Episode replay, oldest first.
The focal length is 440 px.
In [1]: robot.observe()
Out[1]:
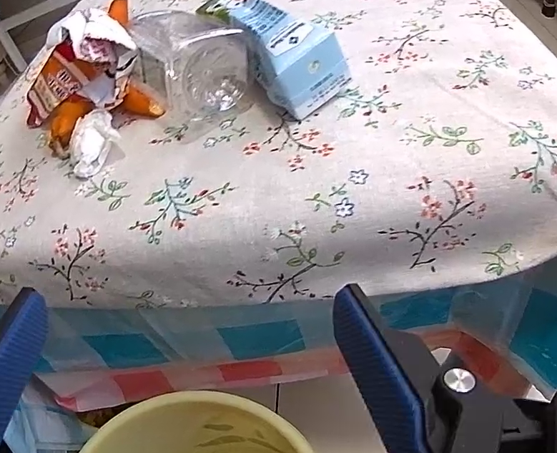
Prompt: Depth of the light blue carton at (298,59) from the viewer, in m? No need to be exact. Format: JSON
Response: {"estimate_m": 0.23}

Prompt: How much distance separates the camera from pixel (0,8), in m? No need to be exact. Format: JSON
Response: {"estimate_m": 1.37}

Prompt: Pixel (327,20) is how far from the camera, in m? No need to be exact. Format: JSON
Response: {"estimate_m": 0.34}

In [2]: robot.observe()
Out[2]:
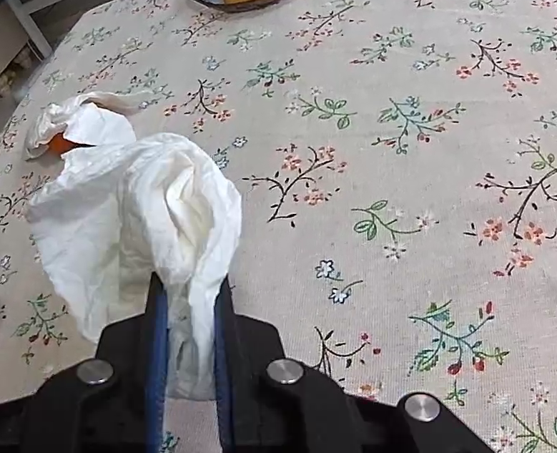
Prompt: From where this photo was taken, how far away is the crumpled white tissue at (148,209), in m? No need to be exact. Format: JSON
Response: {"estimate_m": 0.11}

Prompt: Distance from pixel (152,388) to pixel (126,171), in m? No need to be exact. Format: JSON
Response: {"estimate_m": 0.07}

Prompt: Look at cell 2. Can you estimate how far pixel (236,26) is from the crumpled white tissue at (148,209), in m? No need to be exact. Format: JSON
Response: {"estimate_m": 0.28}

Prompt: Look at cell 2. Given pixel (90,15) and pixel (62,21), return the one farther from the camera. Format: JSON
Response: {"estimate": "pixel (62,21)"}

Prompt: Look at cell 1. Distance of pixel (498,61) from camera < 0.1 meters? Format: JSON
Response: {"estimate": false}

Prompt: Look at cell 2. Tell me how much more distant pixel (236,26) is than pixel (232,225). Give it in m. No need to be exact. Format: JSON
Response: {"estimate_m": 0.22}

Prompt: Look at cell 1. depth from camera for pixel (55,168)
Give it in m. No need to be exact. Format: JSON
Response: {"estimate_m": 0.28}

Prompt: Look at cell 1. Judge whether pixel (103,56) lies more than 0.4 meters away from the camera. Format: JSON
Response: {"estimate": false}

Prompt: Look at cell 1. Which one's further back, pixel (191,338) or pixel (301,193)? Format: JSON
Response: {"estimate": "pixel (191,338)"}

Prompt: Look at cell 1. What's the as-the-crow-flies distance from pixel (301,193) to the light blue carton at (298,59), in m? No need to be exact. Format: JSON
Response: {"estimate_m": 0.08}

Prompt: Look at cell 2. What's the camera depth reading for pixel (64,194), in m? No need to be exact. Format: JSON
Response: {"estimate_m": 0.13}

